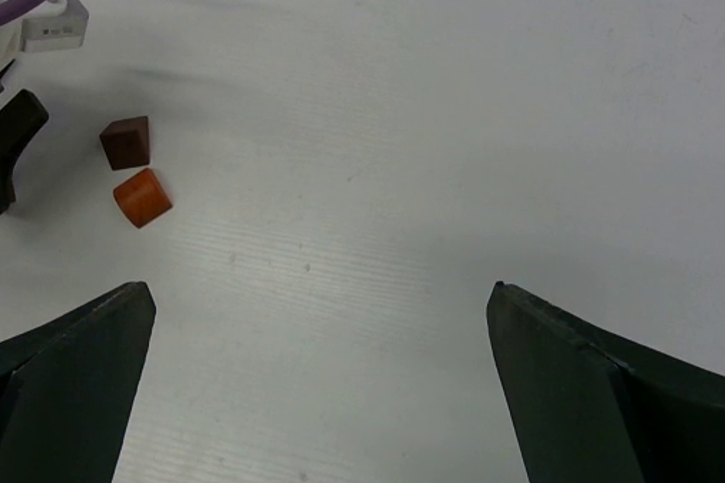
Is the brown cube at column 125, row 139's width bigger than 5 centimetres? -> No.
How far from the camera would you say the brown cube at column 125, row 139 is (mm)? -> Around 402 millimetres.
